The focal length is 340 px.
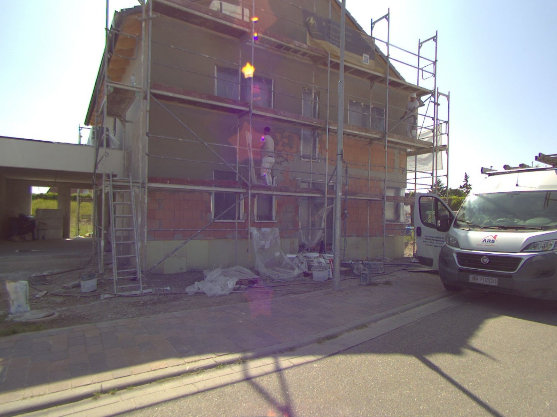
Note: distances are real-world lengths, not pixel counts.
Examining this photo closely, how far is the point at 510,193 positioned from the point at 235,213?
6491 mm

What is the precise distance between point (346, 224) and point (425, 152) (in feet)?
16.2

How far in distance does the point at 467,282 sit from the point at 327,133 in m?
6.85

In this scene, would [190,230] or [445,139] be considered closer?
[190,230]

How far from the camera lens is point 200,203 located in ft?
30.1

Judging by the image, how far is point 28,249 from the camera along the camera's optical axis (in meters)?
9.44

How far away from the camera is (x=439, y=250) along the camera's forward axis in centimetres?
672

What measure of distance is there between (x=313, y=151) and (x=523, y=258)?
6.97 metres

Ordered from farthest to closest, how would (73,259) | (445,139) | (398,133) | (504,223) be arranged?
1. (445,139)
2. (398,133)
3. (73,259)
4. (504,223)

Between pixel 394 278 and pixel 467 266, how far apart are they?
1827 millimetres

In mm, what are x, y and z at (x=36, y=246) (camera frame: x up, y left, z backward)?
(-1117, 7506, -10332)

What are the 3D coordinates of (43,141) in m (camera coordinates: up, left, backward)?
(1.70, 6.22, -8.86)

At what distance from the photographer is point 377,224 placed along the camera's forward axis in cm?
1303

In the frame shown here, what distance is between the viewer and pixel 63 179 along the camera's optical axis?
1571 cm

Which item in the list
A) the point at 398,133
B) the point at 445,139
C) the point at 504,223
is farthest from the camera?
the point at 445,139

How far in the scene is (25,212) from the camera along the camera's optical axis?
548 inches

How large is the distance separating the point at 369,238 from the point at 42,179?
14.5 meters

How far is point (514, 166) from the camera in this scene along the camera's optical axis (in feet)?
24.6

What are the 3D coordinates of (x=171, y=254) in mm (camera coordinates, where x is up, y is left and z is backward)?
(-1153, 2770, -8762)

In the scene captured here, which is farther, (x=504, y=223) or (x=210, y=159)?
(x=210, y=159)

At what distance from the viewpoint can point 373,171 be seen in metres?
12.9

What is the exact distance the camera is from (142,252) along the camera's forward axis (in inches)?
305

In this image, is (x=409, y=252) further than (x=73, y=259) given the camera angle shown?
Yes
